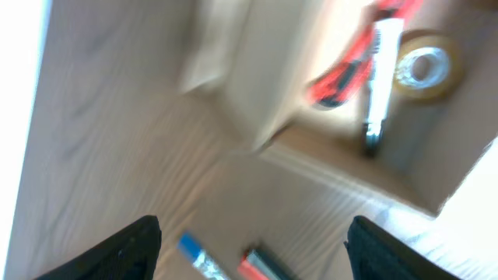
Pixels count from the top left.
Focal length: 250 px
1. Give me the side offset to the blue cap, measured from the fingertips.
left: 9.3 cm
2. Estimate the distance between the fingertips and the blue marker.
32.1 cm
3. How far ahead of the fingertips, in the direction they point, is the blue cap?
19.9 cm
